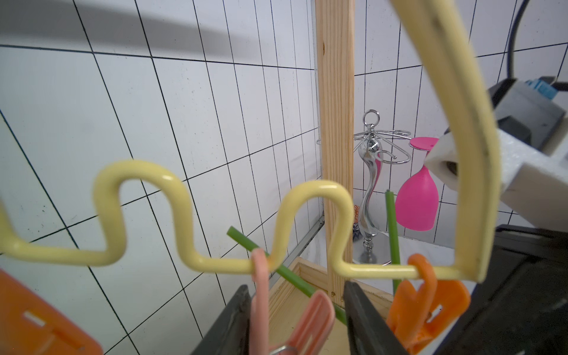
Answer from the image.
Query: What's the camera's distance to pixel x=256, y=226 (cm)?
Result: 45.1 centimetres
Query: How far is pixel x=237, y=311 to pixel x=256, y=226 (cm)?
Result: 38.7 centimetres
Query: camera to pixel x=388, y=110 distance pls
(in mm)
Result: 546 millimetres
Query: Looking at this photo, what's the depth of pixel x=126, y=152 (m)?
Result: 0.242 metres
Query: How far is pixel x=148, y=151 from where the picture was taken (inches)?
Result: 10.3 inches
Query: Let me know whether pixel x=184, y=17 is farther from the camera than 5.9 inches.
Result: yep
